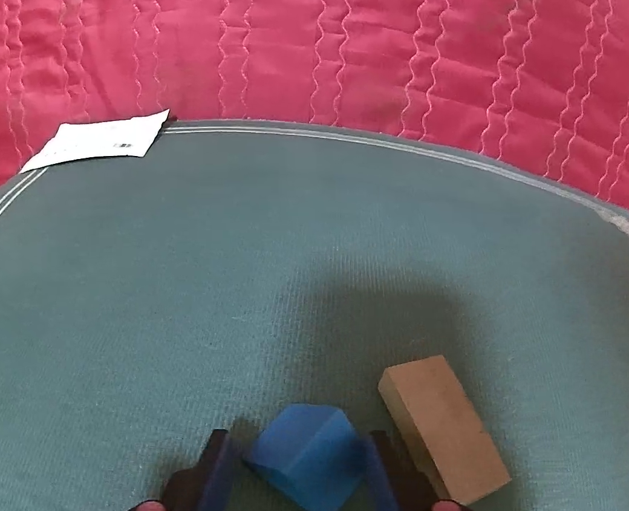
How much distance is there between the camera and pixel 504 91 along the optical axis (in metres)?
0.367

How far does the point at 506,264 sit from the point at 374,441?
0.185m

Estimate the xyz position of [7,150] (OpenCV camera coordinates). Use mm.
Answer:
(-422, -181, 384)

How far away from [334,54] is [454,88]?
13.5 centimetres

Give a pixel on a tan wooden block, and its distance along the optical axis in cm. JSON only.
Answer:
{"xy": [445, 432], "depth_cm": 11.5}

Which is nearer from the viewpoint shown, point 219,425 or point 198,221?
point 219,425

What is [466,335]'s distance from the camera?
0.175 m

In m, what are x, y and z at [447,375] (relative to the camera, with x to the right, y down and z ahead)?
(0.053, 0.045, 0.134)

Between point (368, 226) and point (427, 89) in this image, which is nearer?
point (368, 226)

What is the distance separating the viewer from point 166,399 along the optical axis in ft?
0.422

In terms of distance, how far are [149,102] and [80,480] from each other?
40.1cm

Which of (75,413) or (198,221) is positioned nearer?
(75,413)

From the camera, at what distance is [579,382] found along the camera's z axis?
158 millimetres

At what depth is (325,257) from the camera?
0.687 ft

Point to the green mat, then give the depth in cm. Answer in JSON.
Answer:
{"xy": [118, 311], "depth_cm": 16.2}

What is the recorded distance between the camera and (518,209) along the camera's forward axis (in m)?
0.310

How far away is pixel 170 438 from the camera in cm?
11.6

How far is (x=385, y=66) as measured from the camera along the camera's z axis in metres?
0.366

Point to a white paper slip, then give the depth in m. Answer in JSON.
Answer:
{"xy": [100, 144], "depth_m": 0.321}

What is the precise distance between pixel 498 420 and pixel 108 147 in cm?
37.6

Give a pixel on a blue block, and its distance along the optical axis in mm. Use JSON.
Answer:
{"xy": [306, 462], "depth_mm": 98}

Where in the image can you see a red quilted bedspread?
(300, 8)
